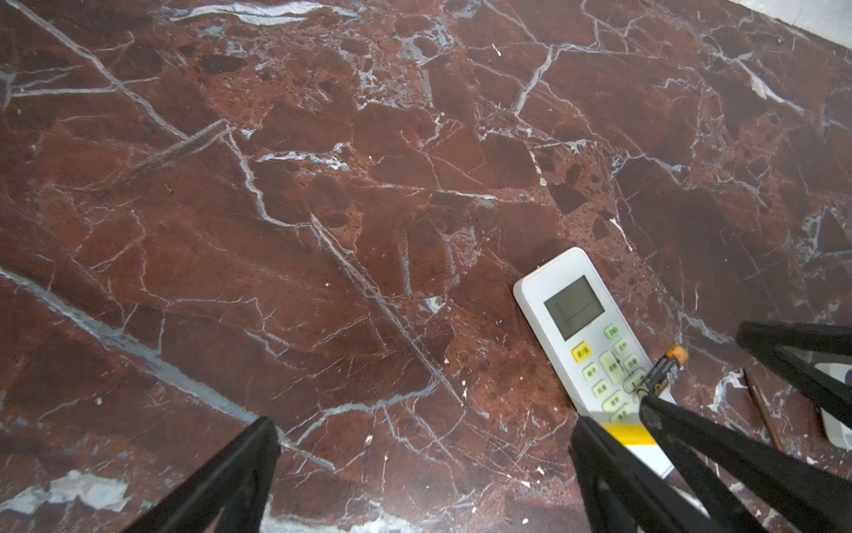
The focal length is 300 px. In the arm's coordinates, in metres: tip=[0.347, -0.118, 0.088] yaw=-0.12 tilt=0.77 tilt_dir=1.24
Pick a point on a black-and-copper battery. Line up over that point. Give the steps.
Black-and-copper battery: at (664, 372)
Spot straight below the gripper: (394, 403)
Error right in the image ≈ 0.156 m
Error up in the image ≈ 0.013 m
Image right, in the arm's axes = (cos(yaw), sin(yaw)) = (cos(-0.12), sin(-0.12)) = (0.993, -0.120)
Image up, in the arm's axes = (-sin(yaw), cos(yaw)) = (0.120, 0.993)
Move = error right · image right + error up · image up = 0.156 · (0.993, -0.120) + 0.013 · (0.120, 0.993) = (0.156, -0.006) m
Target = tip + move = (0.347, -0.118) + (0.156, -0.006) = (0.503, -0.124) m
Distance to move = √(0.156² + (-0.006)²) = 0.156 m
Lined up before moving (within 0.02 m)? 0.156 ≥ 0.02, so no
